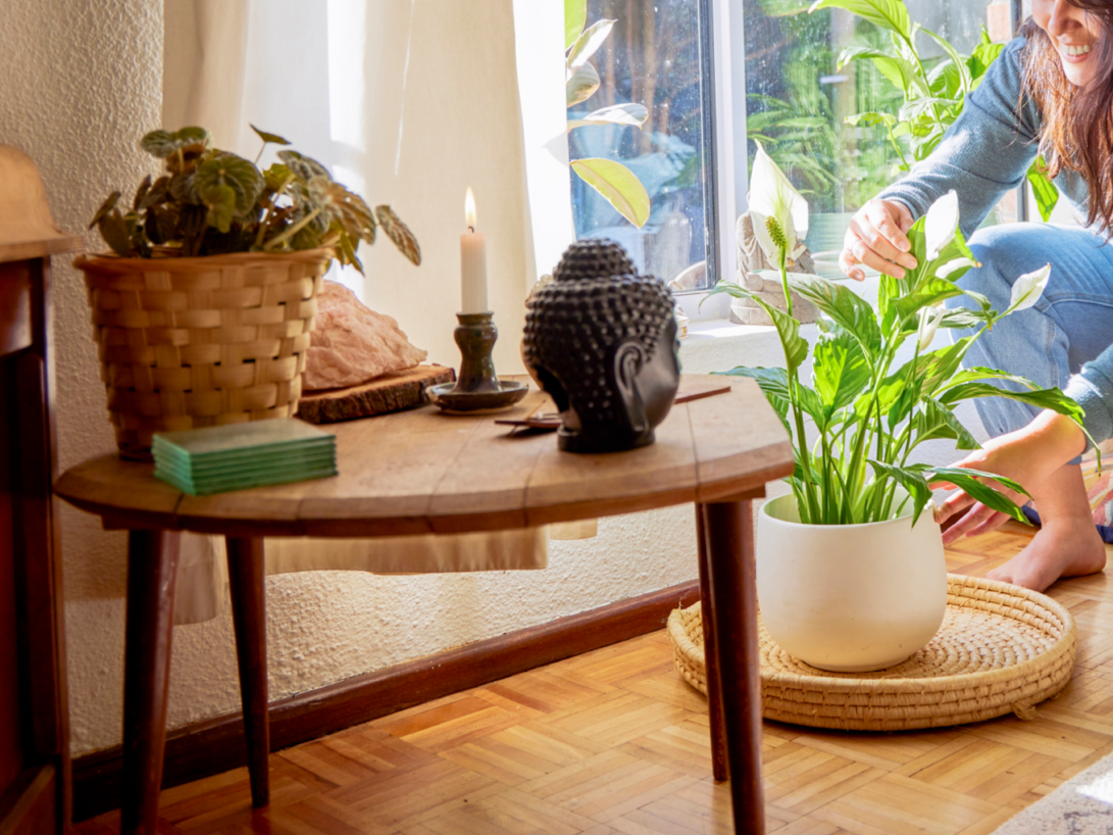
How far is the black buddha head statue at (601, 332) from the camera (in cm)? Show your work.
Endpoints: (601, 238), (601, 451)
Real span ≈ 13.6 cm
Span in the image = 451 - 238 = 213 px
Focal length ≈ 1340 px
Distance from the camera = focal length * real span / span in the image = 1340 * 13.6 / 213 = 85.6 cm
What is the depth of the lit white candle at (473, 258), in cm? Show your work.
Endpoints: (469, 188), (478, 313)
Real span ≈ 9.4 cm
Span in the image = sqrt((478 - 469)^2 + (313 - 188)^2) = 125 px
Distance from the camera = focal length * real span / span in the image = 1340 * 9.4 / 125 = 100.8 cm
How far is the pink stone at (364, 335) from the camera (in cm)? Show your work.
Endpoints: (307, 351), (425, 351)
Real span ≈ 9.6 cm
Span in the image = 425 - 307 = 118 px
Distance from the camera = focal length * real span / span in the image = 1340 * 9.6 / 118 = 109.0 cm
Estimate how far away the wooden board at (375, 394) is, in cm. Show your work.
Endpoints: (296, 414), (453, 377)
Real span ≈ 12.5 cm
Span in the image = sqrt((453 - 296)^2 + (414 - 377)^2) = 161 px
Distance from the camera = focal length * real span / span in the image = 1340 * 12.5 / 161 = 104.0 cm
